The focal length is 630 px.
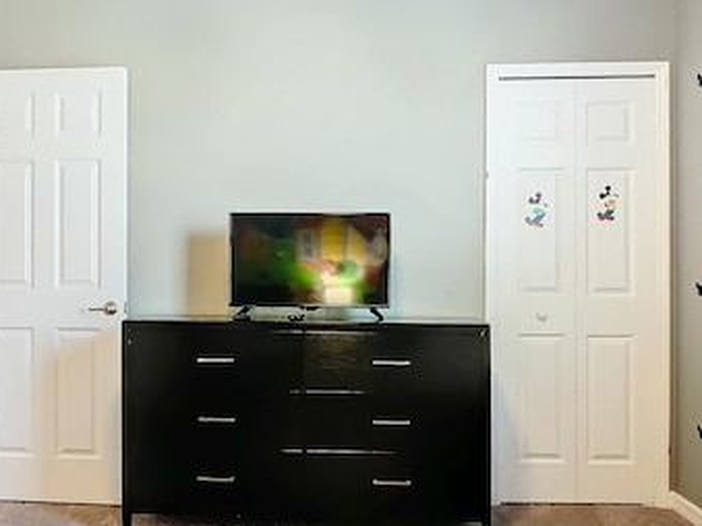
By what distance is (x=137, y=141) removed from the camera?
10.0 ft

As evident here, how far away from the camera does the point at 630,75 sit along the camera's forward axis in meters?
3.06

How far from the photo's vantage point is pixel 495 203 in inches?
119

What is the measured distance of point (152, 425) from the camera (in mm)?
2538

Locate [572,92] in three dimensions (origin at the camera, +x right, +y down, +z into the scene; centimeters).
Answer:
(104, -80, 306)

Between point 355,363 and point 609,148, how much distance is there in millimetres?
1613

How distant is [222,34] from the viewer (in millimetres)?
3070

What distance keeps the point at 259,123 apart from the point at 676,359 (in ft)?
7.42

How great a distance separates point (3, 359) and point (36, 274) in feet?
1.43

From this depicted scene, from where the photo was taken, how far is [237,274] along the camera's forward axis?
2.80 metres

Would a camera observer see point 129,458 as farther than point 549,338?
No

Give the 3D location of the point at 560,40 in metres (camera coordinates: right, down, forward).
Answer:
(0.98, -1.05, 3.08)

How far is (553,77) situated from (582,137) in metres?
0.32

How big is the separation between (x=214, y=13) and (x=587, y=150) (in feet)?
6.24

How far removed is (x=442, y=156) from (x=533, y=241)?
1.94 ft

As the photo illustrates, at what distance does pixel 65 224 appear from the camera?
2.93 m

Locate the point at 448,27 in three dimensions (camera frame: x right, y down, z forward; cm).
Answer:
(45, -111, 307)

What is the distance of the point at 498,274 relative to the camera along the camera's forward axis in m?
3.01

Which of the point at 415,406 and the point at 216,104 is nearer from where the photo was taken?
the point at 415,406

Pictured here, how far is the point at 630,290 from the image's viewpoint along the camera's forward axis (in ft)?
9.93

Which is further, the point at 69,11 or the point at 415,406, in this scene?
the point at 69,11
